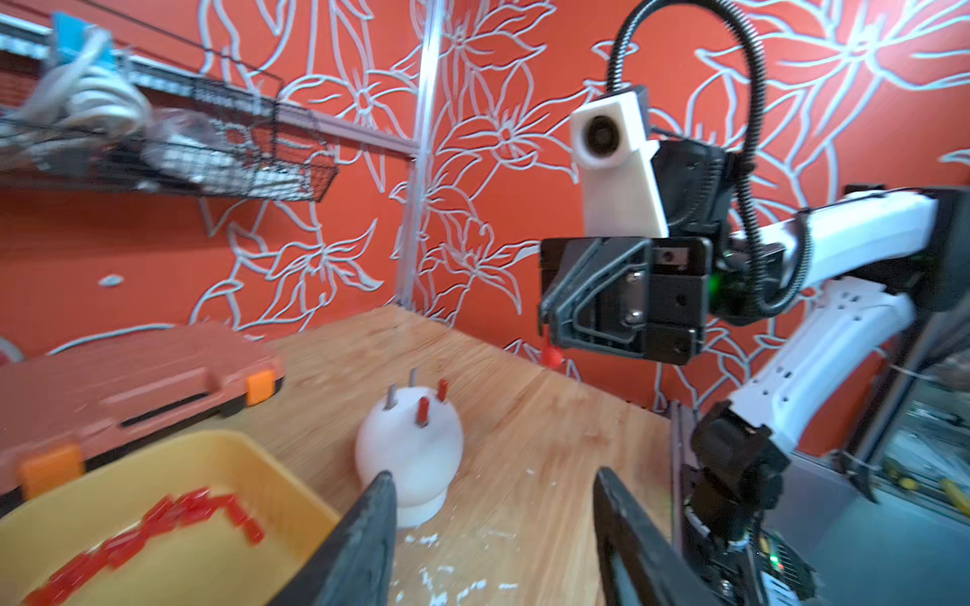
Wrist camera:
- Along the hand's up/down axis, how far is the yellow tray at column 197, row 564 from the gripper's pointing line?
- down: 9.5 inches
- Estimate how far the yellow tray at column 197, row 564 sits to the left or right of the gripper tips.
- left: 10.0 inches
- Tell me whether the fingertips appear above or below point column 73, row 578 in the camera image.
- above
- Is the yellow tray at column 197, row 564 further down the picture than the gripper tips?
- yes
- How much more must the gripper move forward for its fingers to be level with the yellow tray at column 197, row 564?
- approximately 4.0 inches
